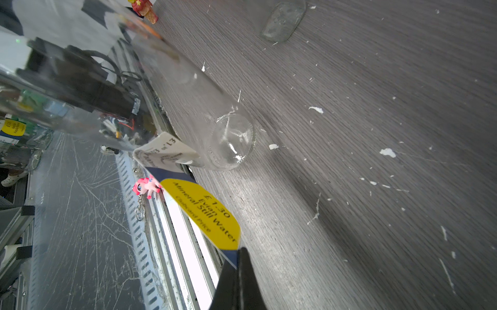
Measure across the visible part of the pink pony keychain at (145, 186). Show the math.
Physical span ≈ 3.2 cm
Opposite edges: (138, 179), (152, 193)
Span in pixels = √((152 - 138)² + (193 - 179)²) = 20 px
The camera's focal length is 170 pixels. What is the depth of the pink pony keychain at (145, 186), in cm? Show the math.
Depth = focal length · physical span / span in pixels = 170 · 3.2 / 20 = 27.2 cm
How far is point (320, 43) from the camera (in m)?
0.206
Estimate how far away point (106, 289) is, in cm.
28.5
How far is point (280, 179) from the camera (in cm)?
19.3
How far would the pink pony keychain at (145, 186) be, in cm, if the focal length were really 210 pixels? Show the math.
Depth = focal length · physical span / span in pixels = 210 · 3.2 / 20 = 33.6 cm
